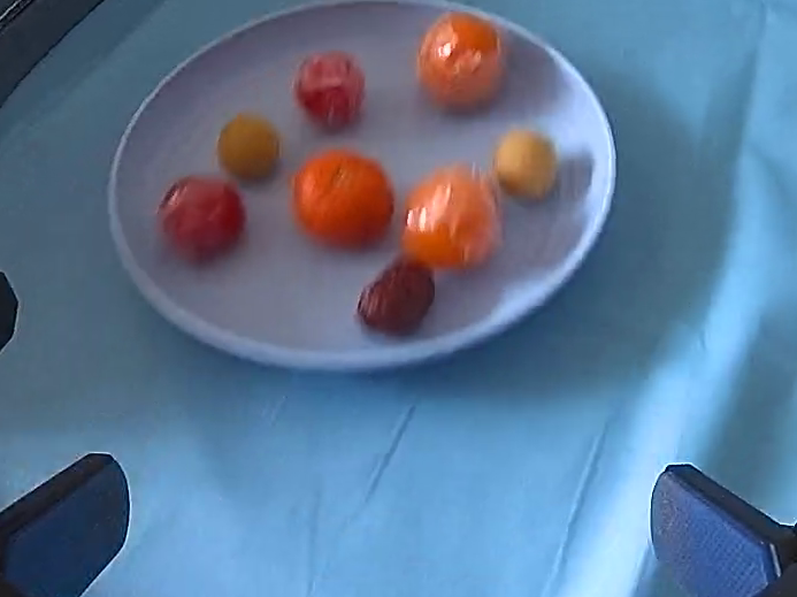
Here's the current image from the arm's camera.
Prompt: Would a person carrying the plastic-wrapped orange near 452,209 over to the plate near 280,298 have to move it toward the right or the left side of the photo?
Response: left

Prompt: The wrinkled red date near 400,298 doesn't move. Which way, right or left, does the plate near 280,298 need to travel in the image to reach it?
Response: right

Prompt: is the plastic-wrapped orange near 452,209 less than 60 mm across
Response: yep

